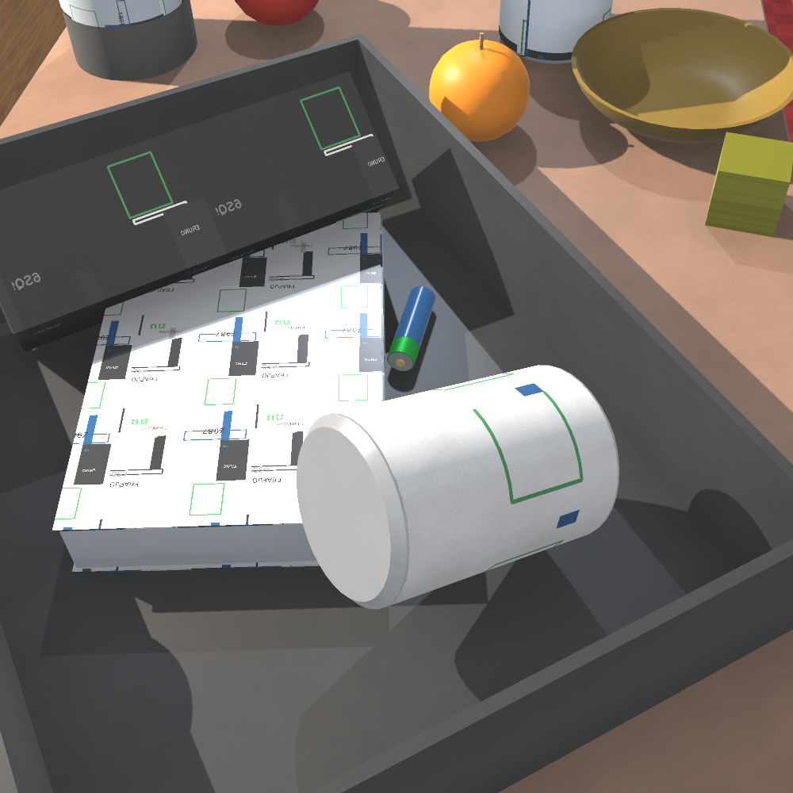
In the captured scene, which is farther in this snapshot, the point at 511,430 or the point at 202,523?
the point at 202,523

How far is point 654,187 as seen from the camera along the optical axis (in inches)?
25.05

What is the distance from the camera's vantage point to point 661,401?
45.9 cm

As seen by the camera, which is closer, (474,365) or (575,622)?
(575,622)

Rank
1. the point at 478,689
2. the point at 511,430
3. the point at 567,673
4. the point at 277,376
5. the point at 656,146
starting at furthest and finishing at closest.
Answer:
the point at 656,146 > the point at 277,376 > the point at 478,689 > the point at 511,430 > the point at 567,673

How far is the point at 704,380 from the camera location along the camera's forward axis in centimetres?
43.0

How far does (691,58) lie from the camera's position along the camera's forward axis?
0.714 m

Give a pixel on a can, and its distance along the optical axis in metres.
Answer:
(454,481), 0.368 metres

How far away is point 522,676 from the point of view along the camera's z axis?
1.386ft

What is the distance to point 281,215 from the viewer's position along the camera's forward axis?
52.5 centimetres

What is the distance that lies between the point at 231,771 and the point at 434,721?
81 mm

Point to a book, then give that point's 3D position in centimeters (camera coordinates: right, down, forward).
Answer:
[222,405], at (-8.0, 0.4, 47.9)

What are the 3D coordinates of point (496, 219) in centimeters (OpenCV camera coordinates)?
(5.2, -9.1, 53.9)

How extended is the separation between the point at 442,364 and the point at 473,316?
0.039m

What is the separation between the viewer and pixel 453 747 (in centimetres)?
34.1

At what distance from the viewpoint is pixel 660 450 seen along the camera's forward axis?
476 millimetres

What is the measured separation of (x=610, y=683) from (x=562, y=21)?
0.484 meters

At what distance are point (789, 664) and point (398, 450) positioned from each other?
0.194 m

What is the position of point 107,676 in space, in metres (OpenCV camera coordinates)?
(-0.118, 0.114, 0.427)
